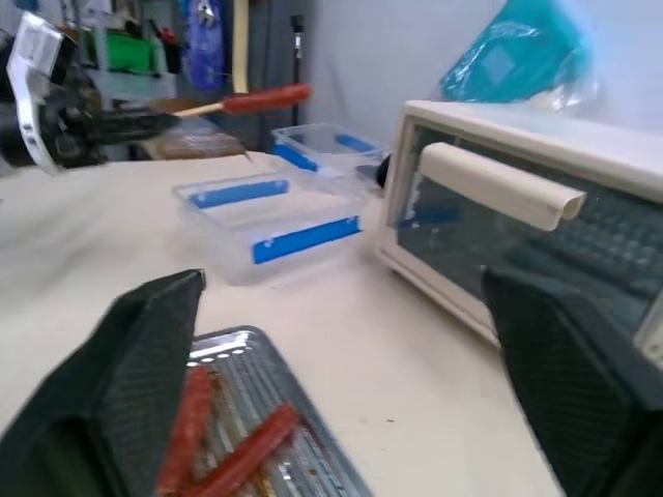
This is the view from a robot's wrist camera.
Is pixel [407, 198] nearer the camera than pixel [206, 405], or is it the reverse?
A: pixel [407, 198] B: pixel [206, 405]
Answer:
B: pixel [206, 405]
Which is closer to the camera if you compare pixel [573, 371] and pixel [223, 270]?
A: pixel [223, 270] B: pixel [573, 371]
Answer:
B: pixel [573, 371]
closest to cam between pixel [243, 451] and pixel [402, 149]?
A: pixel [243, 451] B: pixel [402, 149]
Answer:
A: pixel [243, 451]
